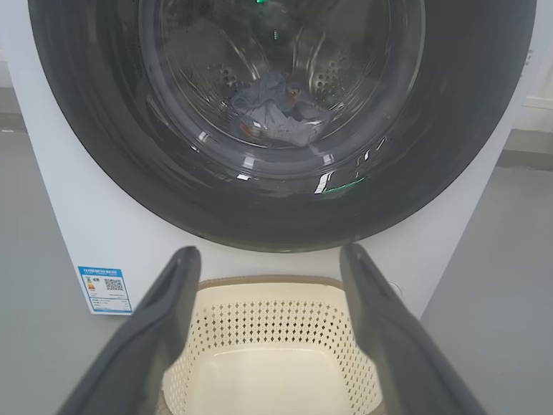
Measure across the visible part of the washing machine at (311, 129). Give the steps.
Actual span: about 57.4 cm
Opposite edges: (27, 129), (509, 129)
Span in the image = 509 - 27 = 482 px
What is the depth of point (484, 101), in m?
0.347
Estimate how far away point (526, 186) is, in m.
1.171
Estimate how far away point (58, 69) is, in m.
0.333
